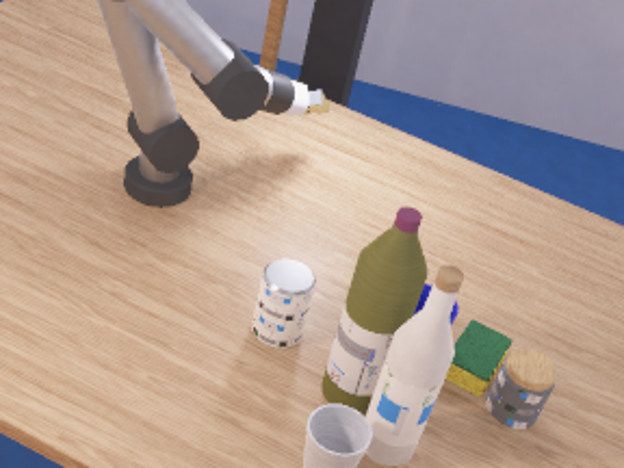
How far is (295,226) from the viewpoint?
5.209 feet

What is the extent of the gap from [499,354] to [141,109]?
2.097 feet

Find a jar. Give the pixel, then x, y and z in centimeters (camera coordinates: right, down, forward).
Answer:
(521,388), at (28.1, 20.8, 127.6)

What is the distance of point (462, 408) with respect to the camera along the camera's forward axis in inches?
52.57

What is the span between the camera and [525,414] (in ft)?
4.257

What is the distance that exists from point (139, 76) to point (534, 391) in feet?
2.329

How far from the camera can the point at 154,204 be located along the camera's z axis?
154.8cm

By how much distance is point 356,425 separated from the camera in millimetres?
1166

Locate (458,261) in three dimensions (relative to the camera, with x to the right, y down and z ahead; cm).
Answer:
(24.4, 4.6, 159.9)

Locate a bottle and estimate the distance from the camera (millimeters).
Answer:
[375,310], 1171 millimeters

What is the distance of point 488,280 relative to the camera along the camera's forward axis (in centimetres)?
157.4

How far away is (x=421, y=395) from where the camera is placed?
1146 millimetres

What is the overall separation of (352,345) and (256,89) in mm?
421

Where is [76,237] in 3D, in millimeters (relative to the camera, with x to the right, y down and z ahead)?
(-354, 6, 1463)

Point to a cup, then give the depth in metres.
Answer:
(336, 436), 1.188 metres

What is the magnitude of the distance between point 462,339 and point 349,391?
0.221 metres

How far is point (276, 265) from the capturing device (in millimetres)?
1328
